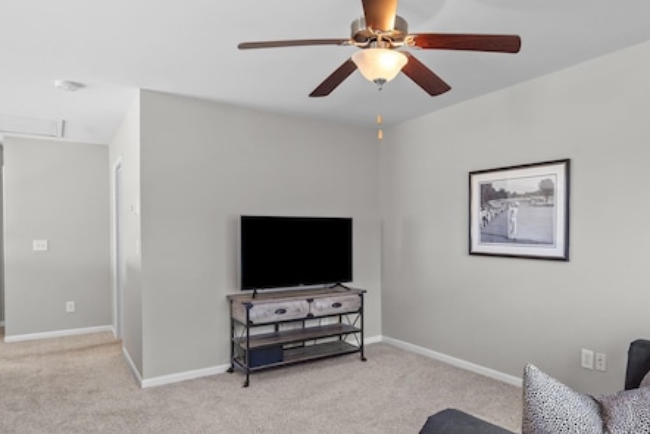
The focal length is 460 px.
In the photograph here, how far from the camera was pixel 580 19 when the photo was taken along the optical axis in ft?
7.83

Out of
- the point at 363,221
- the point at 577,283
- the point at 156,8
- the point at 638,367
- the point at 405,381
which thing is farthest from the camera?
the point at 363,221

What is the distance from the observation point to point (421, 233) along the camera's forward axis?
4.44 meters

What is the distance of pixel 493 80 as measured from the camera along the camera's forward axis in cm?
338

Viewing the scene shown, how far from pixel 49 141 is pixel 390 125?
13.0ft

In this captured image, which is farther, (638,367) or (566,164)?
(566,164)

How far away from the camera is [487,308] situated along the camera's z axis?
366cm

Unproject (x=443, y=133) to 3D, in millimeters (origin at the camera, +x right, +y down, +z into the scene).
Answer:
(1126, -786, 4209)

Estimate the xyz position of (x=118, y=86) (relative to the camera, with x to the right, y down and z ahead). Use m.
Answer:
(-1.54, -0.99, 3.74)

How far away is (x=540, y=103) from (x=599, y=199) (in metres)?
0.87

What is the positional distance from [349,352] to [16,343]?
382cm

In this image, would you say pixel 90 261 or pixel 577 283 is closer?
pixel 577 283

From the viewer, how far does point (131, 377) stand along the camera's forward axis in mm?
4063

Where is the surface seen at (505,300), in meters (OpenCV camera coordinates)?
(1.46, 0.68, 3.51)

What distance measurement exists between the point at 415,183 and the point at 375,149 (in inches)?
28.6

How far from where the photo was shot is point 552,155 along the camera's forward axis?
10.4 ft

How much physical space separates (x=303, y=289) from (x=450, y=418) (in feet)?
11.0

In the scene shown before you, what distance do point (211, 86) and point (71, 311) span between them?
146 inches

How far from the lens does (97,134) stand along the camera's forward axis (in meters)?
5.50

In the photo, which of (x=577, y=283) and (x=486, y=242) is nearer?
(x=577, y=283)

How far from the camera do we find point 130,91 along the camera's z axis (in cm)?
388

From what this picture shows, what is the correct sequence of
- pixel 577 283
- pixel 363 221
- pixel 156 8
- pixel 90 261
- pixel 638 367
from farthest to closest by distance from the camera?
pixel 90 261
pixel 363 221
pixel 577 283
pixel 156 8
pixel 638 367

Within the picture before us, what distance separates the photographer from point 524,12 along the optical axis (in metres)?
2.34
